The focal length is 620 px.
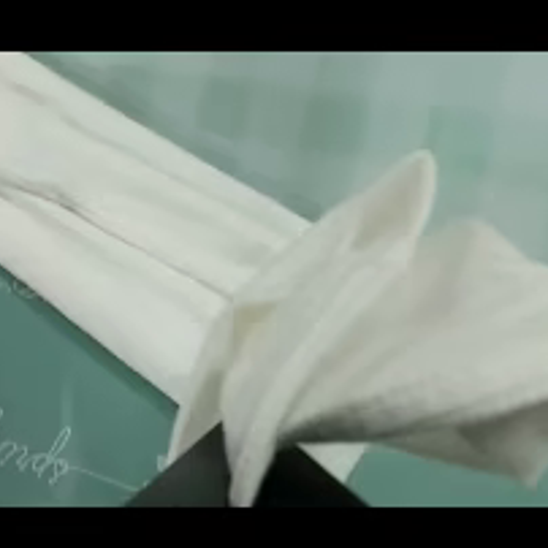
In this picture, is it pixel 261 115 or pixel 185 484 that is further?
pixel 261 115

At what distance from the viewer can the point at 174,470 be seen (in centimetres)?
14.6

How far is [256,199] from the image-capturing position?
41.6cm

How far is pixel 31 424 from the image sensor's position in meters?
0.462

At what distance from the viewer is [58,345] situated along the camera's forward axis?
1.511ft

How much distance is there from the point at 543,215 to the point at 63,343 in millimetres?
336

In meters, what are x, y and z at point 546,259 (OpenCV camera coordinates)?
(0.157, -0.008, 0.372)

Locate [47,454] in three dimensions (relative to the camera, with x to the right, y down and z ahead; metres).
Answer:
(-0.172, 0.137, 0.457)

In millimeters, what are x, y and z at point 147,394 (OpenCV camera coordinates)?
(-90, 86, 436)

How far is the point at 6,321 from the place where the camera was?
0.474 metres

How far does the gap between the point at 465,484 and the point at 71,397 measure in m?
0.280

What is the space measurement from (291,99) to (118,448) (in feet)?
0.895

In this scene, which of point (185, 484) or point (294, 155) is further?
point (294, 155)

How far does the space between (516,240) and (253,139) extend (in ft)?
0.582

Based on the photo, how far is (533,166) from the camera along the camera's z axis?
1.239 ft

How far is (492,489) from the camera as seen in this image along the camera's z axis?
1.206ft

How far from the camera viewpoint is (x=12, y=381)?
470 millimetres

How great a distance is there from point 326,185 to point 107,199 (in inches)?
6.02

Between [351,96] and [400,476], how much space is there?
0.240m

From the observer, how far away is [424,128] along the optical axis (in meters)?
0.396
